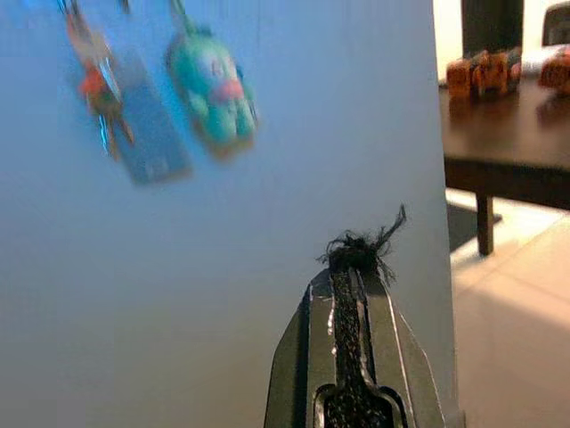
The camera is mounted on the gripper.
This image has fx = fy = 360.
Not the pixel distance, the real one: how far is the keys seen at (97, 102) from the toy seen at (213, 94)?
approx 9.5 cm

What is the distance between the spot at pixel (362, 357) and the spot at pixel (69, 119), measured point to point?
That's roughly 30.5 cm.

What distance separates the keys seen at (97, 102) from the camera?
29.1 cm from the camera.

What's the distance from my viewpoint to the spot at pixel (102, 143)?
Approximately 30.3 cm.

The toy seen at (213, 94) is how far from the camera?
32.6 cm.

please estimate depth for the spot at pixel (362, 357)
Looks like 7.2 cm.

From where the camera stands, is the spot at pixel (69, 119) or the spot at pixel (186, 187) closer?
The spot at pixel (69, 119), by the look of it.

